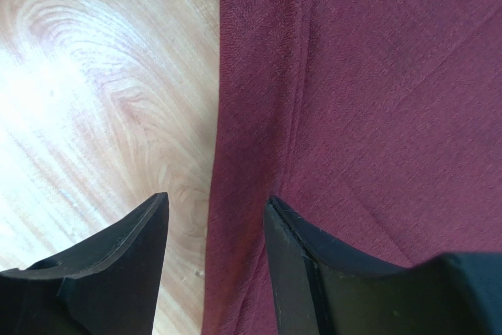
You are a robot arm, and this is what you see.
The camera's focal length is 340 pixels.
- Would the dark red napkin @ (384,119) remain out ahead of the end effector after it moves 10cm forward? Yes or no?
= no
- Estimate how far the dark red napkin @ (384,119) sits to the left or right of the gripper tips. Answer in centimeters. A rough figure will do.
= right 10
